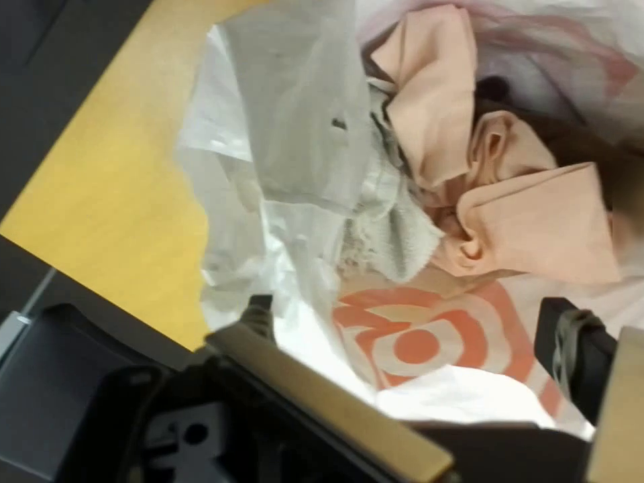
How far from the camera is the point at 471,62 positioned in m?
0.339

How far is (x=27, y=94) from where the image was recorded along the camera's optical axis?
5.826 ft

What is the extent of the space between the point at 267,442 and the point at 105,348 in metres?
1.063

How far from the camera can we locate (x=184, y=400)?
0.105 metres

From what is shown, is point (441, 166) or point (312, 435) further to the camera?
point (441, 166)

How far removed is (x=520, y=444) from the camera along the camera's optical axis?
0.297 feet

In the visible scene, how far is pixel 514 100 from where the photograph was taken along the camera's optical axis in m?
0.420

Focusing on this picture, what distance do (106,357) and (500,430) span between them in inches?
42.73

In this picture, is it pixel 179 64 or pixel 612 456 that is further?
pixel 179 64

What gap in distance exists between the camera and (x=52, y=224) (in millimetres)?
662

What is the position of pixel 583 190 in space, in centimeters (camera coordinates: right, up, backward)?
(18.1, 3.5, -34.4)

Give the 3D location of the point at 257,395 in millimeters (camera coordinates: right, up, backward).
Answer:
(-13, -30, -96)

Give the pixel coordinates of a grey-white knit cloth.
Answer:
[395, 232]

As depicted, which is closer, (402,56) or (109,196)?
(402,56)

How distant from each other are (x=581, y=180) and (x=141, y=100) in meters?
0.403

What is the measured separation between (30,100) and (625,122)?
195.9cm

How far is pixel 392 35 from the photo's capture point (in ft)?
1.155

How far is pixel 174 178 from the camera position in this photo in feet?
1.840

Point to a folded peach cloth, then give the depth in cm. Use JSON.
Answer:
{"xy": [544, 225], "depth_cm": 36.2}
